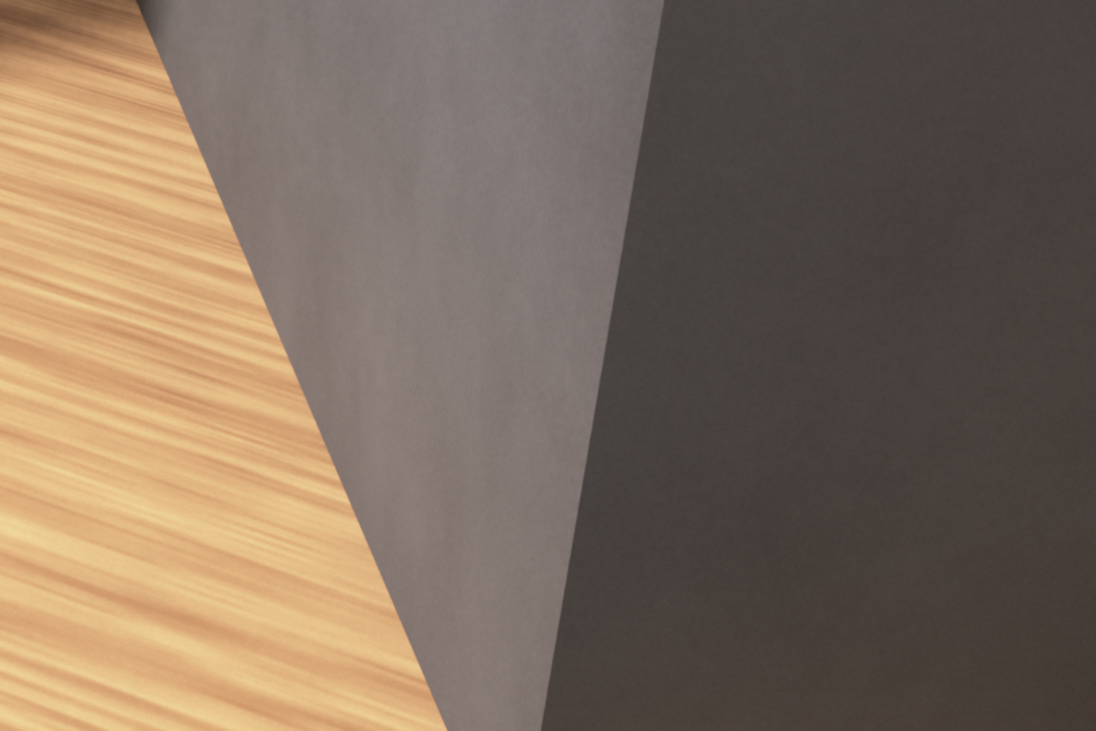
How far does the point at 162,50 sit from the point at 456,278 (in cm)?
27.5

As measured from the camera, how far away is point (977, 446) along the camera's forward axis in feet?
1.039

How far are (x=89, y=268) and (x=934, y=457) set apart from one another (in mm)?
236

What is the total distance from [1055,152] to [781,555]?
68mm

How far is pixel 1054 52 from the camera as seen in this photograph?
0.287 meters

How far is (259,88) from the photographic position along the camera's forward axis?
48.3cm

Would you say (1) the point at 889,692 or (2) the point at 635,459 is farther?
(1) the point at 889,692

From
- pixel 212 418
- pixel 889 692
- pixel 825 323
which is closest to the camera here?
pixel 825 323

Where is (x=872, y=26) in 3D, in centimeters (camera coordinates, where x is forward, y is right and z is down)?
(27.7, 4.0, -4.2)

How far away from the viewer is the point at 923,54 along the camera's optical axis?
0.922 feet

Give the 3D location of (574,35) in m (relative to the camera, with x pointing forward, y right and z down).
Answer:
(0.296, 0.004, -0.044)

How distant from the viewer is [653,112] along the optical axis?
0.273 meters

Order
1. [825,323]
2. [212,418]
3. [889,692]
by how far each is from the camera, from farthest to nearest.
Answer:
[212,418] → [889,692] → [825,323]

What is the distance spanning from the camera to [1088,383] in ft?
1.041

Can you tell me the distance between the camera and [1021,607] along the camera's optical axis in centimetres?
33.6

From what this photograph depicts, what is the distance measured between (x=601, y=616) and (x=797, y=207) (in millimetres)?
66

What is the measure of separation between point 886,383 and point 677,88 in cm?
5.8

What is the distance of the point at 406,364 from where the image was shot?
0.379 metres

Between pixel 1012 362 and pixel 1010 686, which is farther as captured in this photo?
pixel 1010 686

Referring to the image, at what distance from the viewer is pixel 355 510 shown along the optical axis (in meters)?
0.415

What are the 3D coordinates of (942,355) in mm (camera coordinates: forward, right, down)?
(307, 55, -1)

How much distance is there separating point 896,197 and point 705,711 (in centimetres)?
8.4

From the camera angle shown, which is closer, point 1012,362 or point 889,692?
point 1012,362
